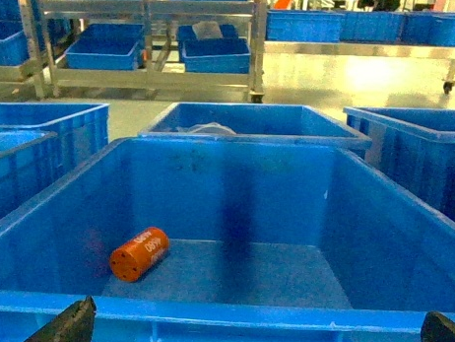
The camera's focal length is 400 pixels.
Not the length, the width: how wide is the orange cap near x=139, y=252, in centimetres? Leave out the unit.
4.6

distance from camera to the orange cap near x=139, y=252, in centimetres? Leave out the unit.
49.8

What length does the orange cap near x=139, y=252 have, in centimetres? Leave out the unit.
9.2

